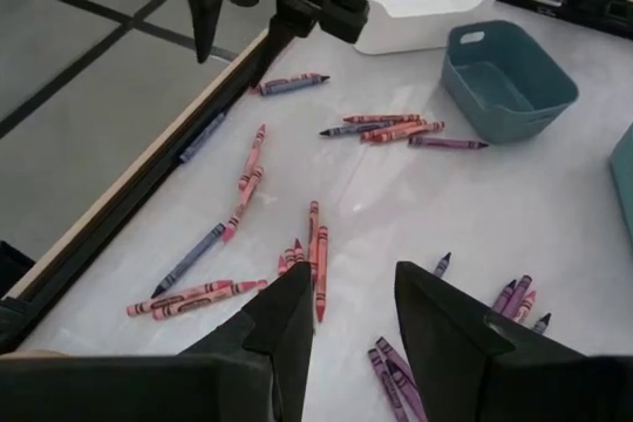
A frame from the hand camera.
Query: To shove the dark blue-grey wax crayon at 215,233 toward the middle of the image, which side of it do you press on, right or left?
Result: left
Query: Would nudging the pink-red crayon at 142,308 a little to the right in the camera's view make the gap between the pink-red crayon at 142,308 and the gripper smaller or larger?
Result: smaller
